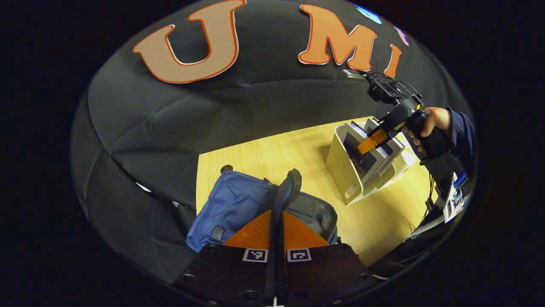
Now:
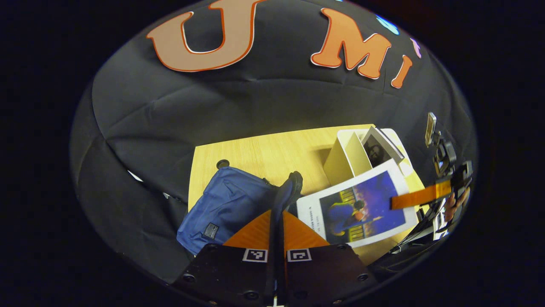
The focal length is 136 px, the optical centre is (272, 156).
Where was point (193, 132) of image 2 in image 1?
[195, 141]
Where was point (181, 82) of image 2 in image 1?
[177, 94]
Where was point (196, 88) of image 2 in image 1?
[191, 98]
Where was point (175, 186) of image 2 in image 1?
[183, 194]
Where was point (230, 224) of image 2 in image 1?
[235, 226]
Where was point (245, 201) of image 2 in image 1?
[248, 202]
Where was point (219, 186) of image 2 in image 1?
[223, 190]
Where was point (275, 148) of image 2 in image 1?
[276, 149]
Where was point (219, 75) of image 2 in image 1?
[212, 83]
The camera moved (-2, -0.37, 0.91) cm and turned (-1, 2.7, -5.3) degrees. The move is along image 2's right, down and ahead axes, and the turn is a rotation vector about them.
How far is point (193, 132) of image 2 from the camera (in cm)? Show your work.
Match in image 1: (195, 141)
Lens distortion: too large to triangulate
Estimated depth ≈ 50.9 cm
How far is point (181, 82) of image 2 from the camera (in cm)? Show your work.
Match in image 1: (177, 94)
Lens distortion: too large to triangulate
Estimated depth ≈ 29.5 cm
